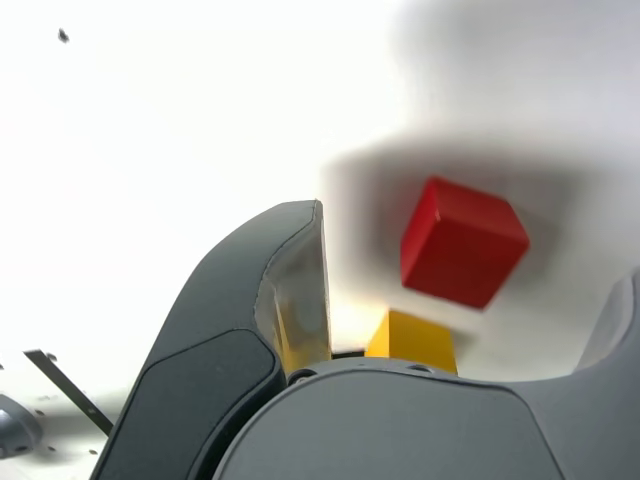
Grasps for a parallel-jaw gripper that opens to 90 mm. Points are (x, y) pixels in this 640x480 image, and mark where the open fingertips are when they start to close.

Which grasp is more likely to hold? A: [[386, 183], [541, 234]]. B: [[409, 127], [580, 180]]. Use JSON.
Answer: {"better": "A", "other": "misses"}

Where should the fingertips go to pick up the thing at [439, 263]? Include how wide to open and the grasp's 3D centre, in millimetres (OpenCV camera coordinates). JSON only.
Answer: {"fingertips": [[427, 299], [522, 153]], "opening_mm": 89, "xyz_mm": [74, -2, 190]}

